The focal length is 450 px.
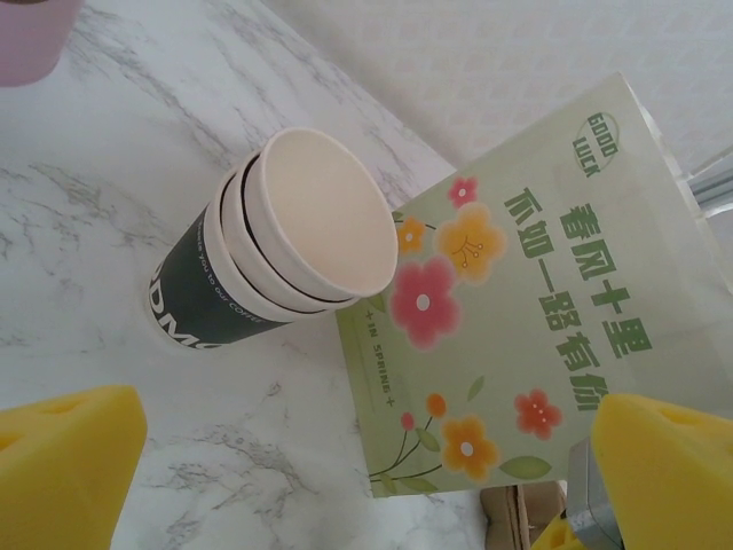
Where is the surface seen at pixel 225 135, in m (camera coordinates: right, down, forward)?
(-0.119, -0.117, 0.380)

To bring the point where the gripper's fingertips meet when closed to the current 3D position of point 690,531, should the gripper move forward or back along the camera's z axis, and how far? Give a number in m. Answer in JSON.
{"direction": "back", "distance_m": 0.027}

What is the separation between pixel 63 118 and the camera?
0.281 metres

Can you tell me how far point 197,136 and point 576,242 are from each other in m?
0.289

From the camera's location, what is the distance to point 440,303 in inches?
12.54

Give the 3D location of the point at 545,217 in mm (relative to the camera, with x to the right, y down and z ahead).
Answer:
(109, -34, 269)

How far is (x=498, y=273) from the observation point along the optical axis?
28.7 centimetres

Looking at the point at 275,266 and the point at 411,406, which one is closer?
the point at 275,266

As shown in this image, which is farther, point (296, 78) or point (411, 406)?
point (296, 78)

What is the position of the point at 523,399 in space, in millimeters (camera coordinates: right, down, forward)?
(97, 77, 271)

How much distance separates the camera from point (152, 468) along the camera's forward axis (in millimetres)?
243

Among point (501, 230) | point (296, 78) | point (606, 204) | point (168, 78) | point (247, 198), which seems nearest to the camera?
point (247, 198)

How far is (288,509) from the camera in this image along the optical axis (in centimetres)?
29.2

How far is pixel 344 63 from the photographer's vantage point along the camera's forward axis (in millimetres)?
587

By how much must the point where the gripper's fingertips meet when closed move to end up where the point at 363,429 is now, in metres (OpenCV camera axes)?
(-0.002, 0.097, 0.269)

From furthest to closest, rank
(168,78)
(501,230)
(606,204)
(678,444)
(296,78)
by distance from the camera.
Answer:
(296,78) → (168,78) → (501,230) → (606,204) → (678,444)

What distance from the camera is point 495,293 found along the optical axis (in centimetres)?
28.8

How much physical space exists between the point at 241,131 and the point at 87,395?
1.150 feet

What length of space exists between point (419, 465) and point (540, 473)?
90 millimetres

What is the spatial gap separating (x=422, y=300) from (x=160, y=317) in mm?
176

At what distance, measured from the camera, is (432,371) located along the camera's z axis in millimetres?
320

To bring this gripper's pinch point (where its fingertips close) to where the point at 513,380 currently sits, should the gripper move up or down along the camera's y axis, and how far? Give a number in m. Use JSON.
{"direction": "down", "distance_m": 0.037}

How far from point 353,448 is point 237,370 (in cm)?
11.7

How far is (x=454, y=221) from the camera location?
31.5cm

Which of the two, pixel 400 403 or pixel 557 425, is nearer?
pixel 557 425

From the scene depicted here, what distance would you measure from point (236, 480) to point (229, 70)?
0.351 m

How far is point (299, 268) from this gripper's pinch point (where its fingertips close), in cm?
10.0
